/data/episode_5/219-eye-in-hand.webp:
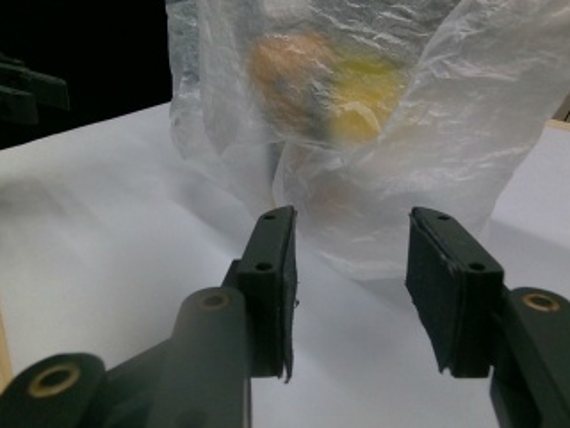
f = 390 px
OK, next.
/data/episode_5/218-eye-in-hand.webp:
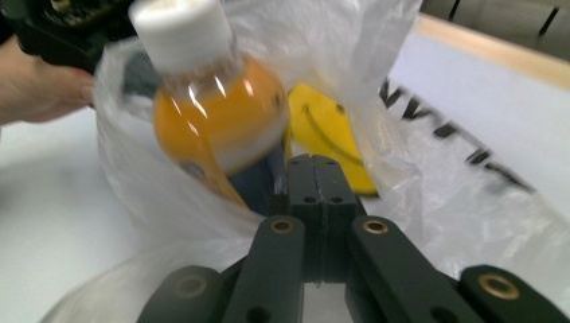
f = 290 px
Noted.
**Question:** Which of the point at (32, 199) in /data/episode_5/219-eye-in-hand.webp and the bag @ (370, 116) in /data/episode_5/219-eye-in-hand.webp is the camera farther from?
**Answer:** the point at (32, 199) in /data/episode_5/219-eye-in-hand.webp

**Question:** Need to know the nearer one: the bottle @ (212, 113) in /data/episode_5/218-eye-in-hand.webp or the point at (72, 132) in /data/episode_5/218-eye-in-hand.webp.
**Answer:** the bottle @ (212, 113) in /data/episode_5/218-eye-in-hand.webp

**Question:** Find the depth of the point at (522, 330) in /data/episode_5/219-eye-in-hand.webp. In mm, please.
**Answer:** 59 mm

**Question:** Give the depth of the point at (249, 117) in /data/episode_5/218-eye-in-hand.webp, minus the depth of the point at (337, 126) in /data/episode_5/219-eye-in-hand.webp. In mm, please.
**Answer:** -120 mm

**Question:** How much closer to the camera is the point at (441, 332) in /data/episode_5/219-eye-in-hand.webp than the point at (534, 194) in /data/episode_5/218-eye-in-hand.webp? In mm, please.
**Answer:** 121 mm

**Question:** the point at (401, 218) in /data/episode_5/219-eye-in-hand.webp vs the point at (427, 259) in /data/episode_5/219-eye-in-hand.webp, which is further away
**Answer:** the point at (401, 218) in /data/episode_5/219-eye-in-hand.webp

